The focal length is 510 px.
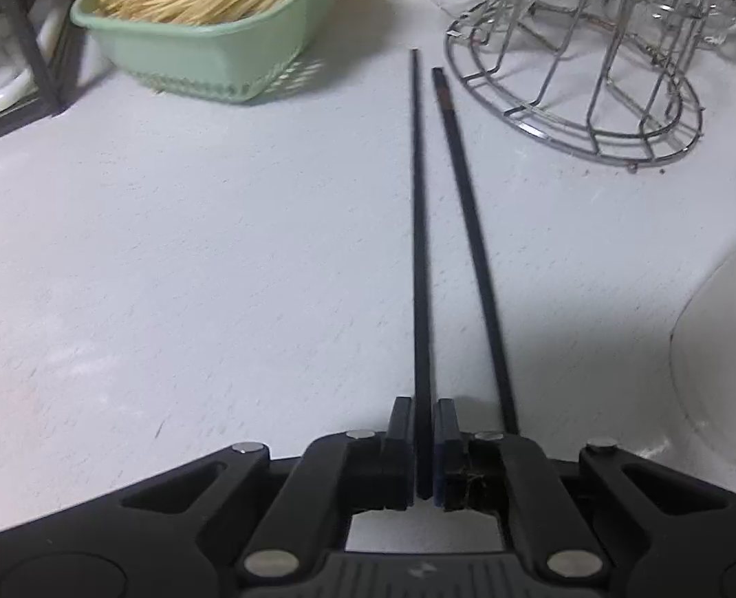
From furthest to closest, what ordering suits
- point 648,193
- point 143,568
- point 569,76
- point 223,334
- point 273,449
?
point 569,76 → point 648,193 → point 223,334 → point 273,449 → point 143,568

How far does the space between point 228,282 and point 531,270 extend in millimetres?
125

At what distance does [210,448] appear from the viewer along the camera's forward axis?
0.561 feet

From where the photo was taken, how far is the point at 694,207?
23.0 cm

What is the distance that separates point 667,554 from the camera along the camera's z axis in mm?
53

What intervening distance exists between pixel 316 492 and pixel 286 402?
103mm

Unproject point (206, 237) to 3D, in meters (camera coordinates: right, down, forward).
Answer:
(-0.070, -0.026, 0.215)

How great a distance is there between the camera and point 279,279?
20.5 cm

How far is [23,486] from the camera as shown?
0.521ft

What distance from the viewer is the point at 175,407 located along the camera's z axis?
0.584 feet

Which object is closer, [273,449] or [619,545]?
[619,545]

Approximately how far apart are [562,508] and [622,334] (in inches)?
5.70

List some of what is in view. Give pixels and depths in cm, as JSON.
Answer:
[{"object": "white counter", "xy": [117, 286], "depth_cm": 20.2}]

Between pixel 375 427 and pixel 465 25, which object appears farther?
pixel 465 25

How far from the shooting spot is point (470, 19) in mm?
290

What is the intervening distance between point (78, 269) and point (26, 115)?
0.14 m

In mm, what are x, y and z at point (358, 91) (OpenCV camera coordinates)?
(-7, -112, 263)

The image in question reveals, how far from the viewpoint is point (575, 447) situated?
171mm
